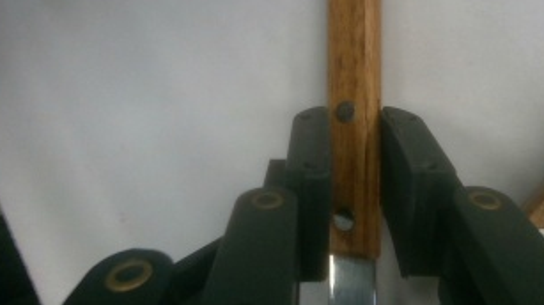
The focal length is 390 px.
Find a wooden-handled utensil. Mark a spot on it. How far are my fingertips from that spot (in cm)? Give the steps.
Where the fingertips would meet: pixel (350, 134), depth ~ 11.2 cm
Wooden-handled utensil: pixel (353, 32), depth ~ 8.8 cm
Forward = object depth - fingertip depth = 8.8 - 11.2 = -2.4 cm
Right of the fingertips ~ -0.1 cm
Down from the fingertips ~ -2.5 cm
Total distance = sqrt(forward**2 + right**2 + down**2) = sqrt((-2.4)**2 + (-0.1)**2 + (-2.5)**2) = 3.5 cm
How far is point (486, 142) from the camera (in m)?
0.11
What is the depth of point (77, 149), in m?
0.13
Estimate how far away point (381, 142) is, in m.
0.09
